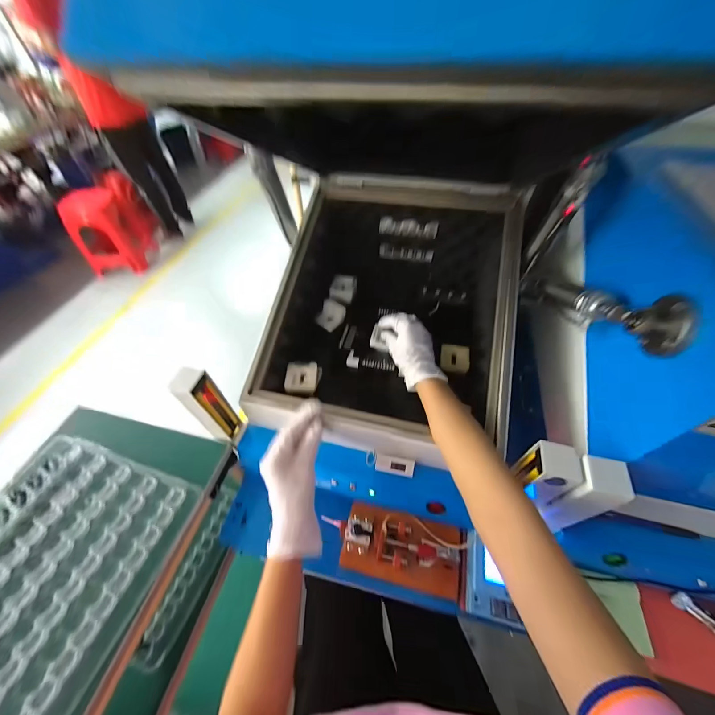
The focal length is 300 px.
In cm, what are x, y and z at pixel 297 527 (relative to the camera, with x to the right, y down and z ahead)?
(-6.8, 19.5, 35.0)

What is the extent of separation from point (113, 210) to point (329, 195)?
208.8cm

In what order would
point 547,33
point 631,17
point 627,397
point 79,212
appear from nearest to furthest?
1. point 631,17
2. point 547,33
3. point 627,397
4. point 79,212

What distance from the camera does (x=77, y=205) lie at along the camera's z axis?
1888 mm

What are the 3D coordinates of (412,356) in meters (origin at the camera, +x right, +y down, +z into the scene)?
(0.085, -0.002, 0.469)

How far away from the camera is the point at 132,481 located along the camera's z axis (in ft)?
1.419

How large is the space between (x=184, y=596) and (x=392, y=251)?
0.728 meters

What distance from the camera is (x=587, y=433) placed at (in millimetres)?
389

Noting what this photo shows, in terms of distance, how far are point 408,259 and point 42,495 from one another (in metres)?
0.714

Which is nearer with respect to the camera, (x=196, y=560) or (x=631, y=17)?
(x=631, y=17)

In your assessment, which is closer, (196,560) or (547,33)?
(547,33)

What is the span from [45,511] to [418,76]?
2.254ft

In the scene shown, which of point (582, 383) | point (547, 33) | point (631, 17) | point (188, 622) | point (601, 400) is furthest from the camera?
point (188, 622)

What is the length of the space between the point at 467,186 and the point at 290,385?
0.464 meters

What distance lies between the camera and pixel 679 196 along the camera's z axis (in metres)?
0.329

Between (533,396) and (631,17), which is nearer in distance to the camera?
(631,17)

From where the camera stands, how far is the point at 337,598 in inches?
22.16

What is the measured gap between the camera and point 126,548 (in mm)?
381

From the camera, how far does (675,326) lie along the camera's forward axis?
0.271 m

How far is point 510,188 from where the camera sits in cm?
51.8

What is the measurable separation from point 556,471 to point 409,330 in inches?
10.27

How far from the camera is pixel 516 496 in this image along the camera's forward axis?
30.3 cm

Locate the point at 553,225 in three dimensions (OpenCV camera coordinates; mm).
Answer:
(277, -186, 429)
